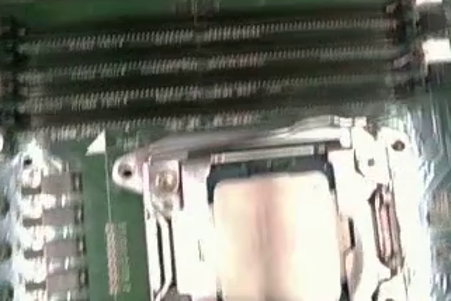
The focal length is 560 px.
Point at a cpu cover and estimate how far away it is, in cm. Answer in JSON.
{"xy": [377, 200], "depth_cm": 18.7}
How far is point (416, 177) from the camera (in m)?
0.20
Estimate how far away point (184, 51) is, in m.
0.19
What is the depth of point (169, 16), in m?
0.20
